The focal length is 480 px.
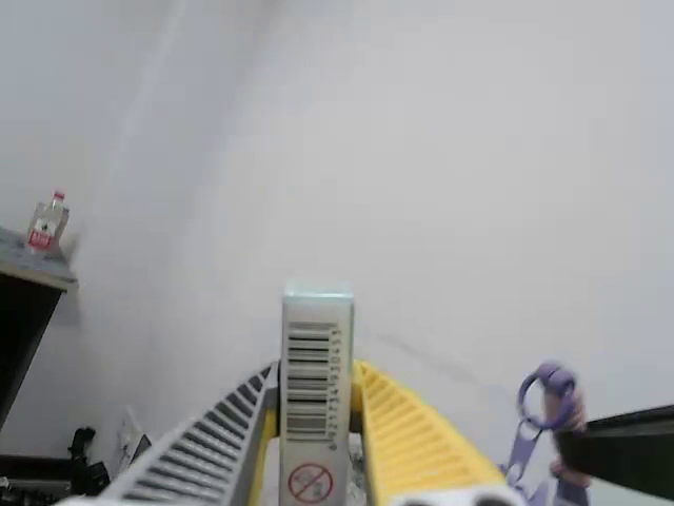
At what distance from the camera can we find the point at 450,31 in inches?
41.28

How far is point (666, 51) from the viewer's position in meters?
0.729

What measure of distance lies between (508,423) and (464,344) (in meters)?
0.139

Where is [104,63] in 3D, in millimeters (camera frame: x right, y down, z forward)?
(-830, -690, 1803)

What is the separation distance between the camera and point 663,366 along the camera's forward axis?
24.09 inches

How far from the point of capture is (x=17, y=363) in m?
1.670

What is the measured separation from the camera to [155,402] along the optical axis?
1.452 meters

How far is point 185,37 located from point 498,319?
1572 millimetres

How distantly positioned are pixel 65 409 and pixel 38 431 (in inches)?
5.39

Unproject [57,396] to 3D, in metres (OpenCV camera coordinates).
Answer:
(-0.974, 0.538, 1.741)

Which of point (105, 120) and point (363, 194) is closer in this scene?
point (363, 194)

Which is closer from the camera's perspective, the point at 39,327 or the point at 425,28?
the point at 425,28

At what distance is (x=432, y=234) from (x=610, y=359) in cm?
37.3

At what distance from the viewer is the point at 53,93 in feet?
5.749

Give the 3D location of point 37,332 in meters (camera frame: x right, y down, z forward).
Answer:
(-1.011, 0.295, 1.683)

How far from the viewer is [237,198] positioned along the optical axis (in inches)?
57.06

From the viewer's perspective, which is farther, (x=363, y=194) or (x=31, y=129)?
(x=31, y=129)

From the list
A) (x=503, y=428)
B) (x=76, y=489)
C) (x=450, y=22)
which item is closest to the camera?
(x=503, y=428)

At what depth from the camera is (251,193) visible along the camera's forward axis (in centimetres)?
141.0

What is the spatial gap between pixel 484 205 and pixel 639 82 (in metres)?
0.295

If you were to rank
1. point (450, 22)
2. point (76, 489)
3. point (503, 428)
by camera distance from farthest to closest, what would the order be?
point (76, 489)
point (450, 22)
point (503, 428)

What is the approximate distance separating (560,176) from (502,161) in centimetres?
11.1

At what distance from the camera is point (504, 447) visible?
71.6 centimetres
